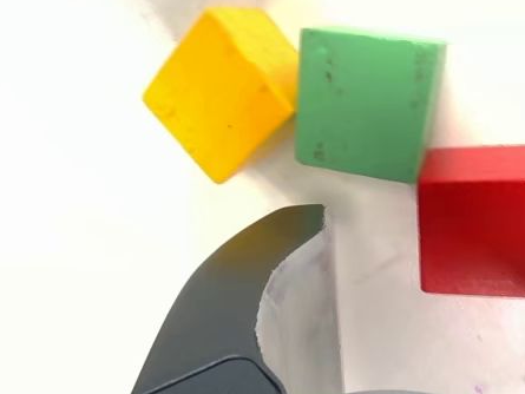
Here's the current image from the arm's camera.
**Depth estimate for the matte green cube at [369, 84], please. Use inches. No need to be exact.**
I'd say 5 in.

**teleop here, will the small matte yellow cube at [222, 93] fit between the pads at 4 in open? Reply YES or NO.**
YES

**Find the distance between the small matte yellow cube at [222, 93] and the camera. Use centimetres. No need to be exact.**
The small matte yellow cube at [222, 93] sits about 14 cm away.

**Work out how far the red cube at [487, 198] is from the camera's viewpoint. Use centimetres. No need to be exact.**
It's 14 cm away.

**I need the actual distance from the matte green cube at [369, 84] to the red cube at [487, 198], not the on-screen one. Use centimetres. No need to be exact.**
About 5 cm, straight-line.

